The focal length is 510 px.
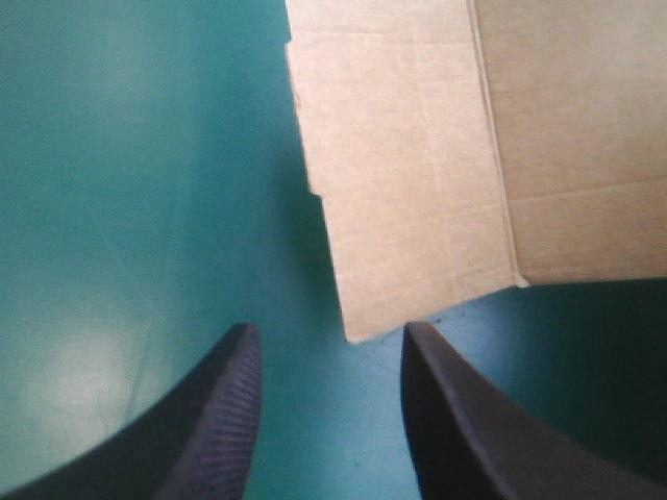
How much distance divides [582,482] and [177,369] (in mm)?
269

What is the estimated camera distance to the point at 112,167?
0.319 metres

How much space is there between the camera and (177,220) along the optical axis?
1.031 feet

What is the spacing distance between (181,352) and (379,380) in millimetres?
116

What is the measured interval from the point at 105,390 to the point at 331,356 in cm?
12.9

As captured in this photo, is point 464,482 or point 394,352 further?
point 394,352

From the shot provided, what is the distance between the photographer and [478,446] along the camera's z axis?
0.230 feet

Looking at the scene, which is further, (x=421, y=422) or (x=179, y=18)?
(x=179, y=18)

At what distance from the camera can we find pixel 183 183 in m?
0.319

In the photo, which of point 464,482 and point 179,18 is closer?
point 464,482

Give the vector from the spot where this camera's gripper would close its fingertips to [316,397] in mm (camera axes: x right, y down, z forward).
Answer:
(-9, 68, 177)

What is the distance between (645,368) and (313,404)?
19.6 centimetres

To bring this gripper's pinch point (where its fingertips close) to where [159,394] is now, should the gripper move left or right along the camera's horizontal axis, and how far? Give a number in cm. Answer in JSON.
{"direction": "left", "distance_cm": 9.7}

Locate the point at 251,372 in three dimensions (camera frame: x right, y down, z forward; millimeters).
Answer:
(-16, 30, 105)

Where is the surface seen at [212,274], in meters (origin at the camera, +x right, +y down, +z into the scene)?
(-0.070, 0.030, 0.309)

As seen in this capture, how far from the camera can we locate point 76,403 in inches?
11.46

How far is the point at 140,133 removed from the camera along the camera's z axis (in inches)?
12.75

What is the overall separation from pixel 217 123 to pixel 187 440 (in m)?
0.277

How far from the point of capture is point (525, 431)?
74mm

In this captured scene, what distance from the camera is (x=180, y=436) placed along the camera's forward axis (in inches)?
2.86

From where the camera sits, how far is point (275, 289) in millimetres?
309

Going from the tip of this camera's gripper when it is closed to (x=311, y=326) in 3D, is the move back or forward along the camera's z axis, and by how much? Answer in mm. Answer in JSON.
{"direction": "forward", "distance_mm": 185}

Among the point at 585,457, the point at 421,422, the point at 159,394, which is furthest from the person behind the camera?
the point at 159,394

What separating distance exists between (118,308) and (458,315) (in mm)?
200

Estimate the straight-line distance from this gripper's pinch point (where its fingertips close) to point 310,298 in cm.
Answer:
18.9

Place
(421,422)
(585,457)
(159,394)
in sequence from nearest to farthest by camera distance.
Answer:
(585,457), (421,422), (159,394)

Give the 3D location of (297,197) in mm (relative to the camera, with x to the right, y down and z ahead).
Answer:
(-20, -17, 320)
